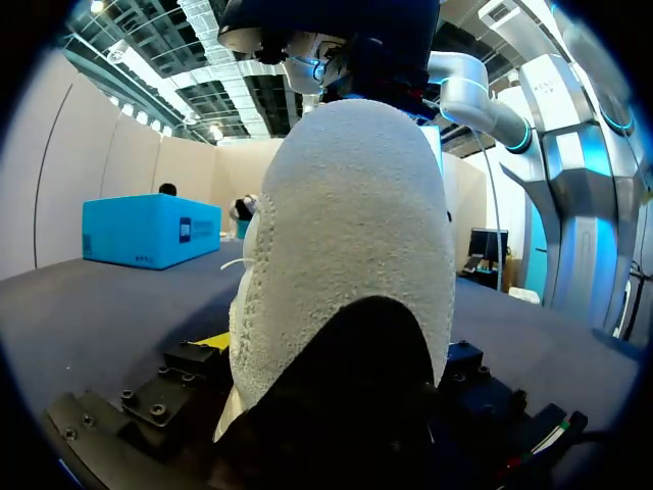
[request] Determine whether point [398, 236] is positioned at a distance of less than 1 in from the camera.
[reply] no
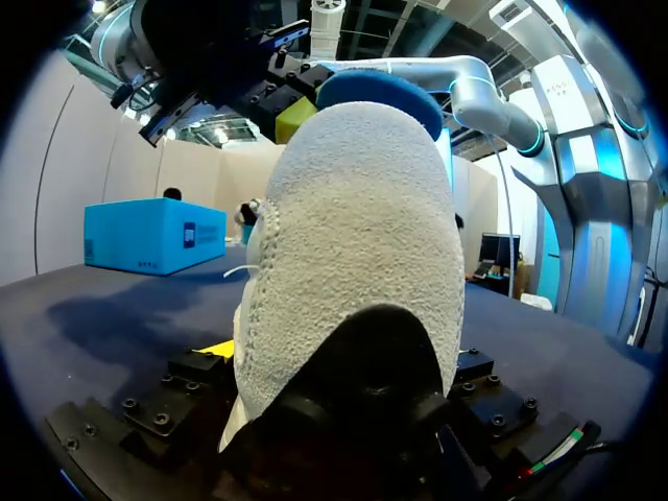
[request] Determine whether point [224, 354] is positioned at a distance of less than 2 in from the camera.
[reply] no
